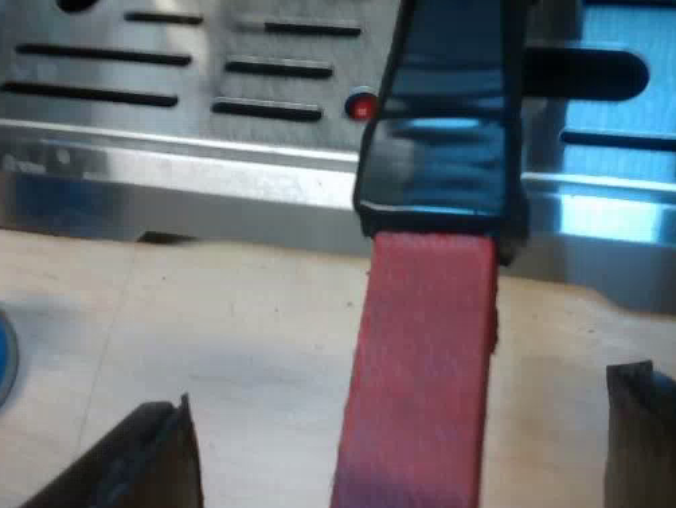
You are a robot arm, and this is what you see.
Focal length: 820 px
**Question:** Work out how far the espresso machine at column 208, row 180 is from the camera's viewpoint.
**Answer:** Approximately 26.3 cm.

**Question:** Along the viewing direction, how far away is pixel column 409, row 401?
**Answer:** Approximately 11.9 cm.

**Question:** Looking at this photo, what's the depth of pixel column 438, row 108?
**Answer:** Approximately 13.2 cm.

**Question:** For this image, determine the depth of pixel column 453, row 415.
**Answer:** Approximately 11.6 cm.

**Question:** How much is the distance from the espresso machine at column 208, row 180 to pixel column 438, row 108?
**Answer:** Approximately 14.3 cm.

